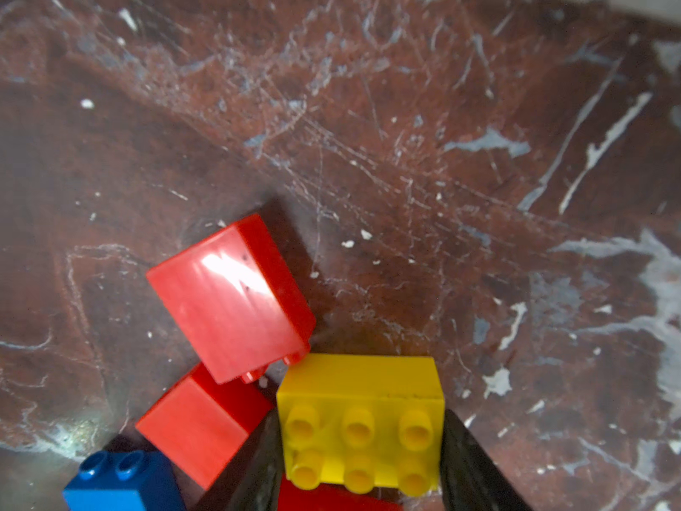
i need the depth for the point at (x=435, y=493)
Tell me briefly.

Around 11.2 cm.

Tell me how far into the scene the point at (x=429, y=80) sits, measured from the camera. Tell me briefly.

It's 7.4 cm away.

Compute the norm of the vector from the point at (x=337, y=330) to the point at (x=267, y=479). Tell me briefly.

~4.2 cm

